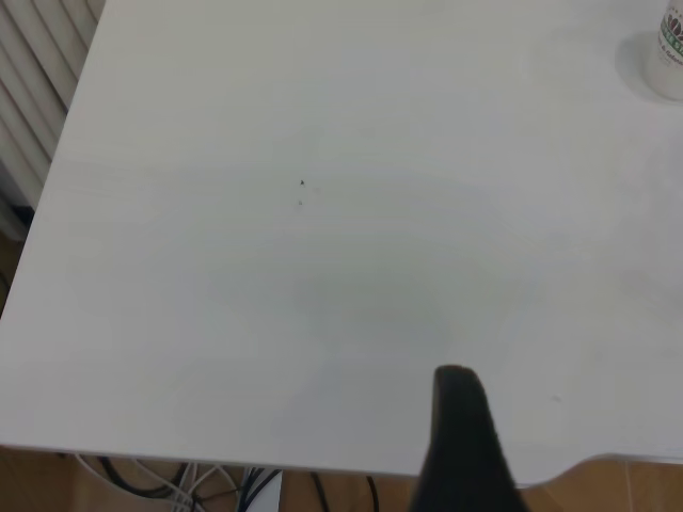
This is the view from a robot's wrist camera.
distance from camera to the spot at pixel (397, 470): 9.1 cm
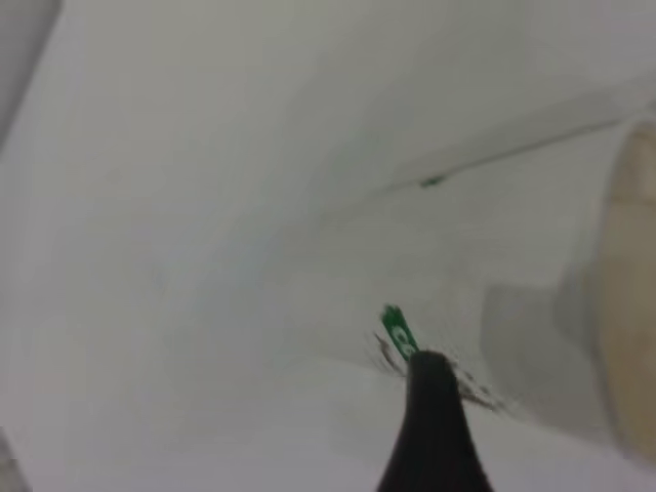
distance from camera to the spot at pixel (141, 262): 41.9 cm
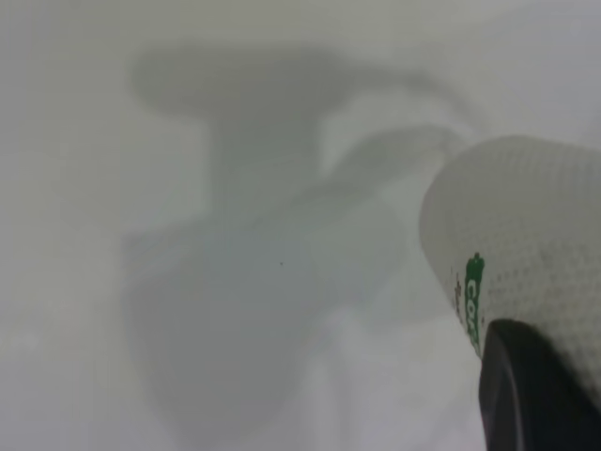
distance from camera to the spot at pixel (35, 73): 27.2 cm
